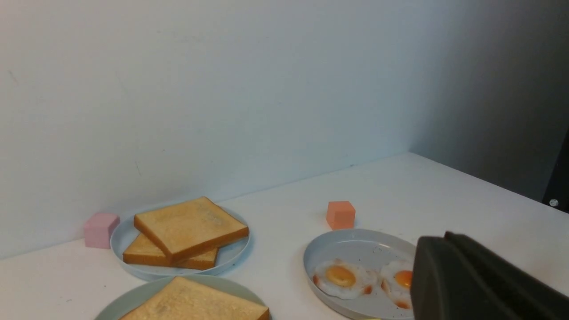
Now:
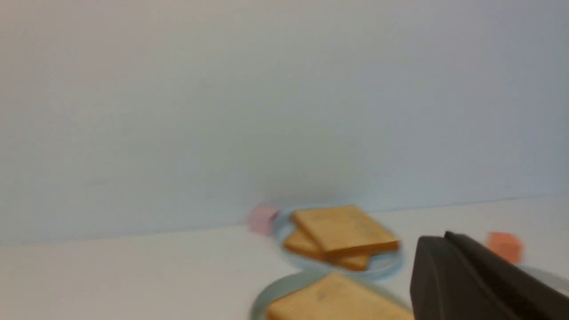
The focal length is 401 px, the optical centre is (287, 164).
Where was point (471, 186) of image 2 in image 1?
[312, 161]
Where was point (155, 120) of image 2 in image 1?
out of view
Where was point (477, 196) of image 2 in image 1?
[319, 169]
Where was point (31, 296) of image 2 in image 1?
out of view
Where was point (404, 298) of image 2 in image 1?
[252, 285]
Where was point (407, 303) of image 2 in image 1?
[254, 289]
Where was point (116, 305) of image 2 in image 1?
out of view
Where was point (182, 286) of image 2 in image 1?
out of view
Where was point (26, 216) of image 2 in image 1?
out of view
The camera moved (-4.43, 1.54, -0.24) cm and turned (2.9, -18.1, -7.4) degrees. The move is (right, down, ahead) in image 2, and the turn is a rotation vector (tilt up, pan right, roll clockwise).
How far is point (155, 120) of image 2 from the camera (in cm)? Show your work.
Same point in image 1: out of view, so can't triangulate
Estimated depth: about 52.9 cm
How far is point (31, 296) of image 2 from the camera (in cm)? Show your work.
Same point in image 1: out of view, so can't triangulate
Estimated depth: about 38.8 cm
